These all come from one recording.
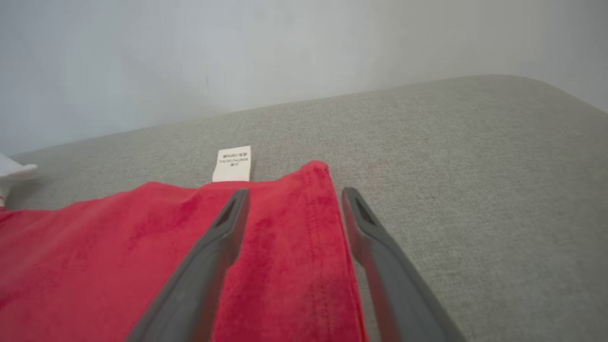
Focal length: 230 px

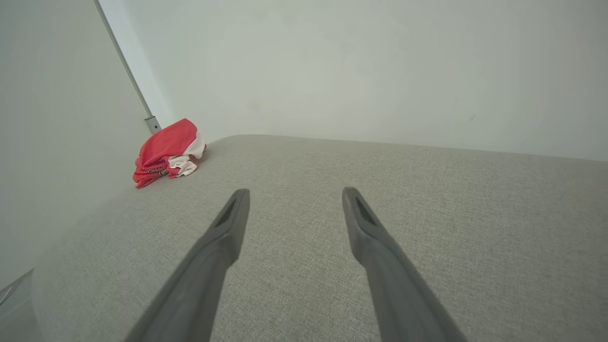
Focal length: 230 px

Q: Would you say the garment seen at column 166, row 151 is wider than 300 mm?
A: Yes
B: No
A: B
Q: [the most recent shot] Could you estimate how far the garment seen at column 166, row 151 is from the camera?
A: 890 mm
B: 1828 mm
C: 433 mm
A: C
